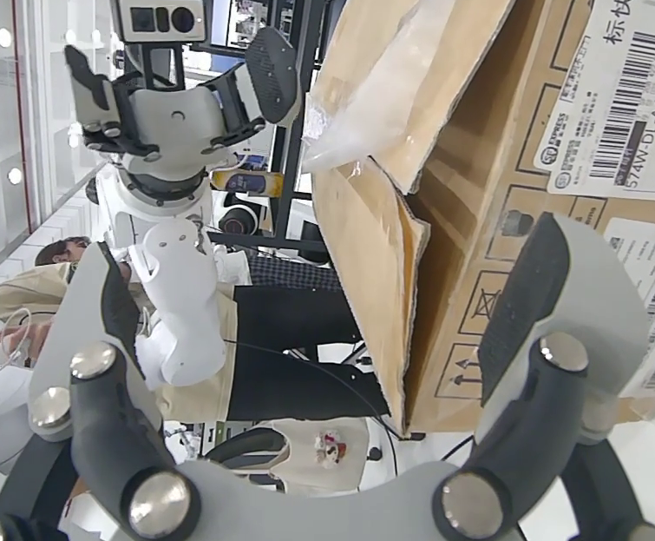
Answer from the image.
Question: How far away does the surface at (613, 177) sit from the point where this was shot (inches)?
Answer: 6.5 in

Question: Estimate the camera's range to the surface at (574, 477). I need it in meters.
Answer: 0.082 m

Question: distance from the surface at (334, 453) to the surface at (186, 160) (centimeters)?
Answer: 127.4 cm

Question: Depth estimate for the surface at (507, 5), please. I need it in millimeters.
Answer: 124 mm

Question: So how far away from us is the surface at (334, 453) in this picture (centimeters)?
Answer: 138.7 cm

